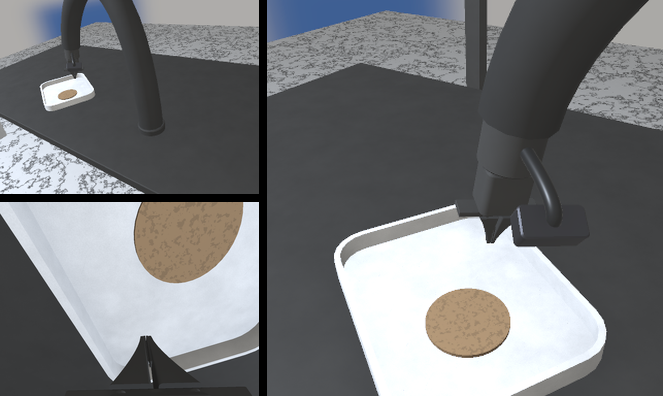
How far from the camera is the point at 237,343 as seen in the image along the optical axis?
0.672 ft

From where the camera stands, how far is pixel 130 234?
0.115 meters

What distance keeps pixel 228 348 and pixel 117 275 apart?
18.6 cm

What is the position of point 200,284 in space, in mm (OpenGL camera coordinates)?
(73, 15, -151)

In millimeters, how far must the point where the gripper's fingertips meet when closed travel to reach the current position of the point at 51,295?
95

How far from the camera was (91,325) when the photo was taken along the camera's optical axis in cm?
14.9

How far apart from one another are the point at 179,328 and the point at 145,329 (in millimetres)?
44

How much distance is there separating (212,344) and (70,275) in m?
0.210

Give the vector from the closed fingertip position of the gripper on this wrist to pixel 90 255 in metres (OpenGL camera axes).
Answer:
(-0.045, 0.068, 0.002)

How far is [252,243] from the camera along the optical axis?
0.444ft

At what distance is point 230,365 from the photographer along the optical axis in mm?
259

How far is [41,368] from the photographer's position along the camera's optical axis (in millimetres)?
188

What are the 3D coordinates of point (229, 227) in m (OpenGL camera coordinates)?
(0.082, 0.059, -0.120)

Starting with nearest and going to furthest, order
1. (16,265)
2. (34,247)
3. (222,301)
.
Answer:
(34,247)
(16,265)
(222,301)

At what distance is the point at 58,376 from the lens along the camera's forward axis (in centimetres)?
20.2

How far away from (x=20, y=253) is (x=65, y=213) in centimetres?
4.9

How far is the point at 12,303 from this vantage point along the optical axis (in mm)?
134

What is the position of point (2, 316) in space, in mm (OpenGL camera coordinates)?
(-122, -17, -140)

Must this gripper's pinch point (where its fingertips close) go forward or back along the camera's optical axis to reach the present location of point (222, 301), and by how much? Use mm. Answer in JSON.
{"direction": "forward", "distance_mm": 48}

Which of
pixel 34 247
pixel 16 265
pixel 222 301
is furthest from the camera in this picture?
pixel 222 301

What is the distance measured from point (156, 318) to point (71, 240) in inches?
4.55

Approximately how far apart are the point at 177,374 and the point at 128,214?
0.110m

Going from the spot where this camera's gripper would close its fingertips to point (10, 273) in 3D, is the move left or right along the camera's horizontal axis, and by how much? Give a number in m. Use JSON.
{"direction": "left", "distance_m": 0.112}

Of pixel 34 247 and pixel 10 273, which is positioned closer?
pixel 34 247

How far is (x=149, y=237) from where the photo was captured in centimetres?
11.4

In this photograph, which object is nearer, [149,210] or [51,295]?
[149,210]
